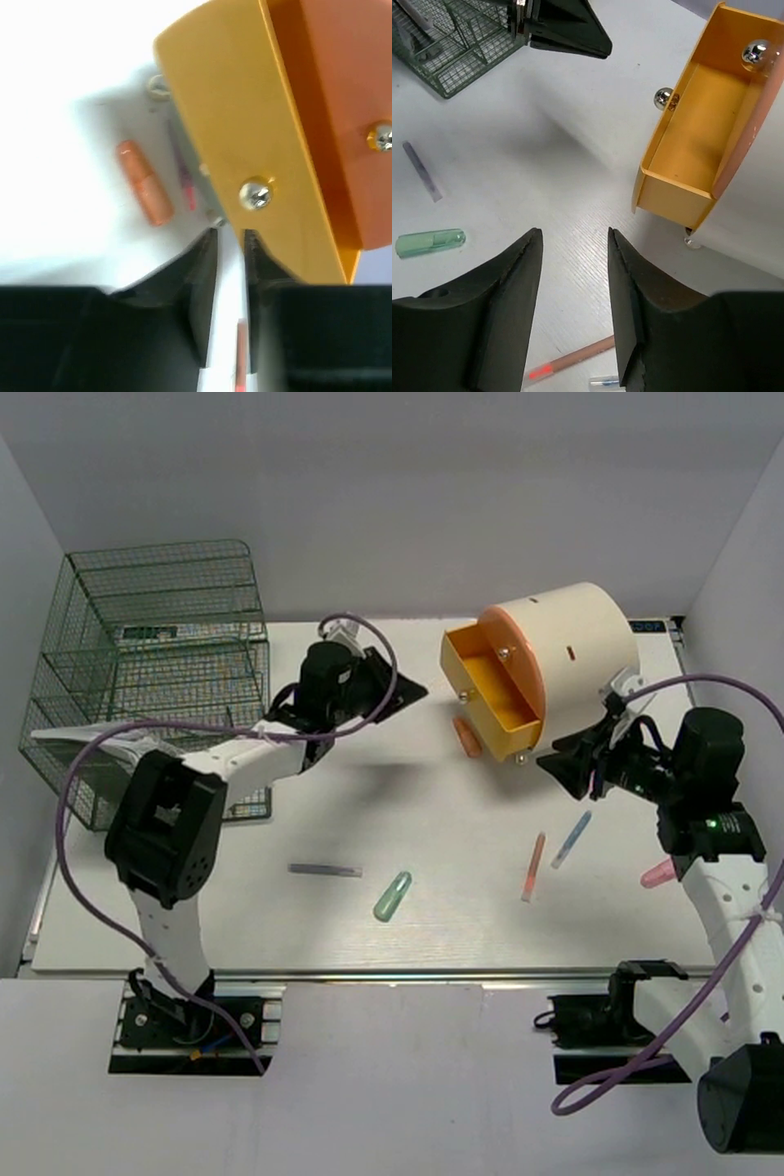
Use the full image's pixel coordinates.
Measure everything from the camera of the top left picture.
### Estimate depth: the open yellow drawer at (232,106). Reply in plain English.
From the viewpoint of this photo, the open yellow drawer at (232,106) is 20.6 cm away.

